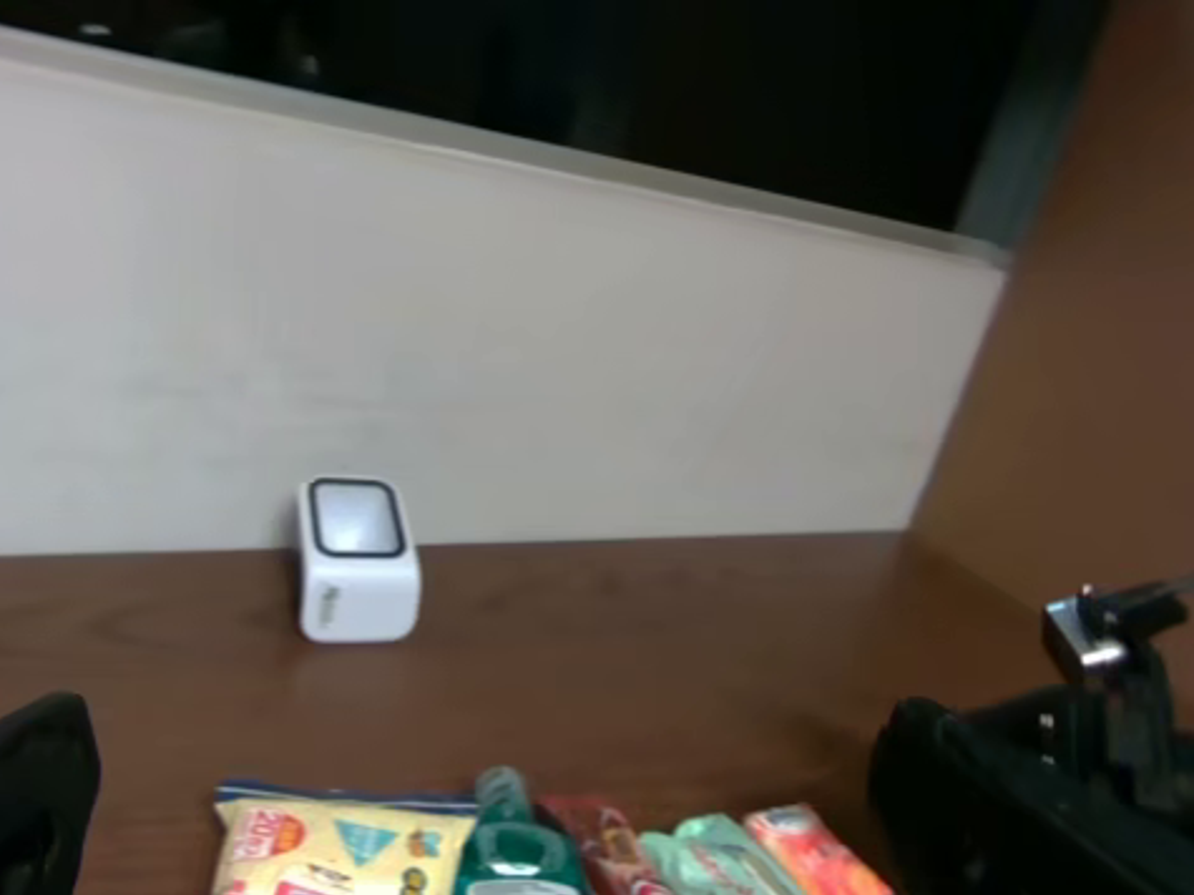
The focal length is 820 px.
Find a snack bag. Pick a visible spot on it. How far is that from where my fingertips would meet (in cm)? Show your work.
Where the fingertips would meet: pixel (472, 742), depth ≈ 9.5 cm
Snack bag: pixel (320, 851), depth ≈ 38.2 cm
Ahead = object depth − fingertip depth = 38.2 − 9.5 = 28.7 cm
Right of the fingertips ≈ -7.5 cm
Down from the fingertips ≈ 15.3 cm
Straight-line distance = √(ahead² + right² + down²) = √(28.7² + (-7.5)² + 15.3²) = 33.4 cm
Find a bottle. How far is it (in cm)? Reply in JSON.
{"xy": [521, 863], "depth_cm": 42.1}
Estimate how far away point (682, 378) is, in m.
0.831
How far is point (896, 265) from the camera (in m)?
0.883
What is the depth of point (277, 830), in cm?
38.9
